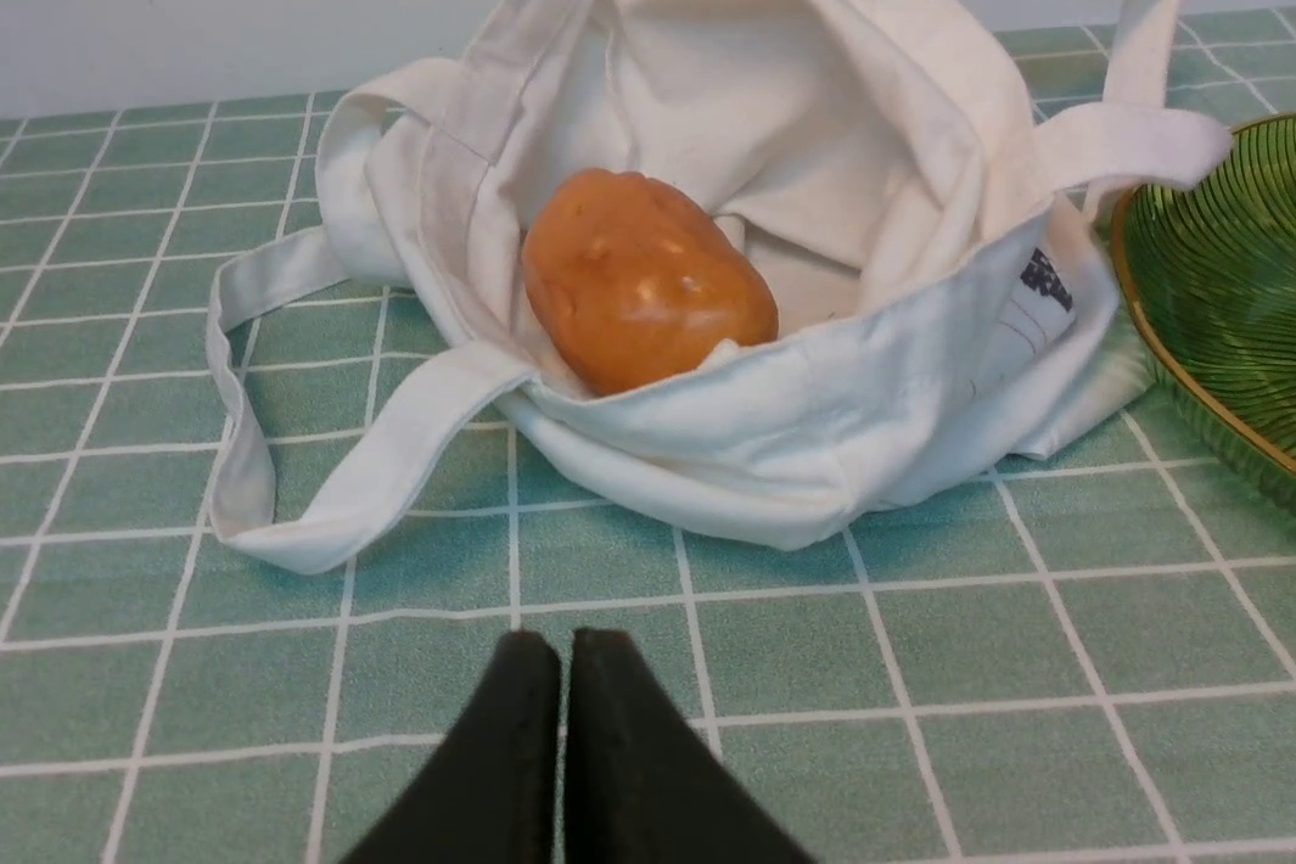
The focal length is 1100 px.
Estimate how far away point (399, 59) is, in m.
0.533
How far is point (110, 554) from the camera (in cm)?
31.8
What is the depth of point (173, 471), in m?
0.344
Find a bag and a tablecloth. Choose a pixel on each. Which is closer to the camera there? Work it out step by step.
Bag: at (803, 415), depth ≈ 26.5 cm
Tablecloth: at (1, 537), depth ≈ 32.7 cm
Depths: 26.5 < 32.7
Closer to the camera: bag
